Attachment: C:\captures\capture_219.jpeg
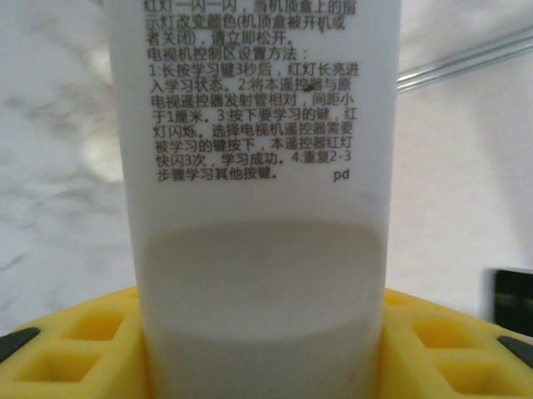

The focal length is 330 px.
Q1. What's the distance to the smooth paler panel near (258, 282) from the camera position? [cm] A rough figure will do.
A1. 6 centimeters

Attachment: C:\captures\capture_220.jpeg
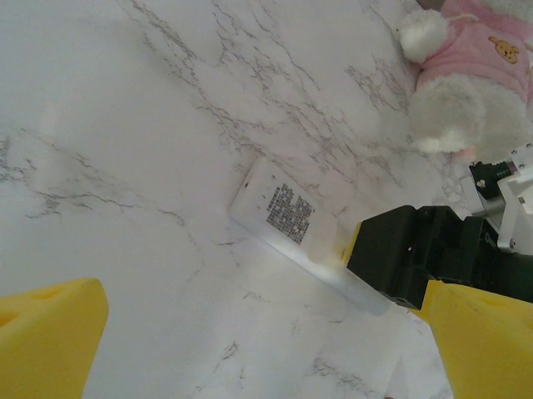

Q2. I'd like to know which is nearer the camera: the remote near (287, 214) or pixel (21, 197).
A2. Pixel (21, 197)

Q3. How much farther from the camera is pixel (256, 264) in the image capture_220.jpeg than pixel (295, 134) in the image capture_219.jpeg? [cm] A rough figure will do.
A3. 18 centimeters

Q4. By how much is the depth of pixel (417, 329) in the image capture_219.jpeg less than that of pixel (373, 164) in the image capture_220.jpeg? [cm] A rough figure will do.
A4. 26 centimeters

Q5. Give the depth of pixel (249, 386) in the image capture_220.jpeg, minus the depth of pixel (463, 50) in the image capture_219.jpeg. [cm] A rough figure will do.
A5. -42 centimeters

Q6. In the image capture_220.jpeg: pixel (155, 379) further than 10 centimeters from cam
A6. Yep

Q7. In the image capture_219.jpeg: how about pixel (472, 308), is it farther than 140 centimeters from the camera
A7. Nope

